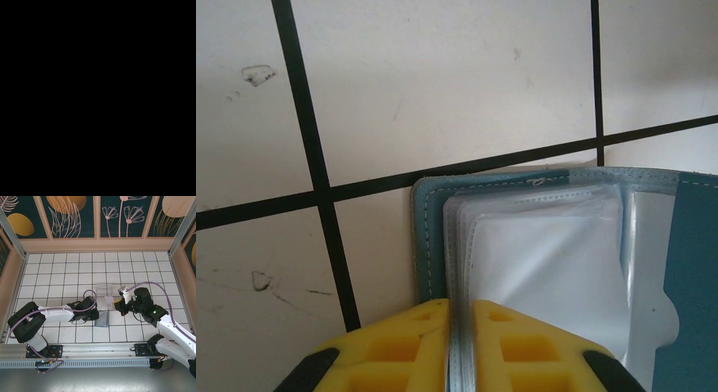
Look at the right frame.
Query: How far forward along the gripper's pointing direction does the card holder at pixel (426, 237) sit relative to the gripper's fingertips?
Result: 1.0 centimetres
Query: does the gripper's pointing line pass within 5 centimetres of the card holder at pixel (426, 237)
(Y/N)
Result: Y
